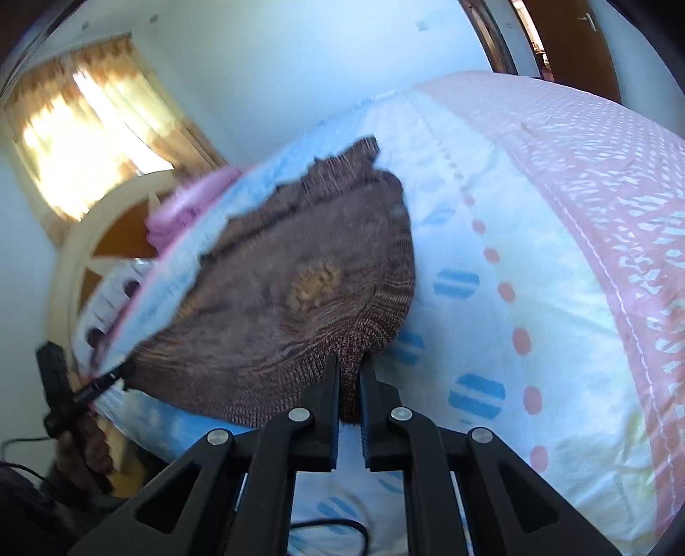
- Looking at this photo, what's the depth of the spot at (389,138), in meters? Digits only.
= 0.432
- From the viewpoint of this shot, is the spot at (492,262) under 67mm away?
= No.
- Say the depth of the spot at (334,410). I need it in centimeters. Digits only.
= 7.8
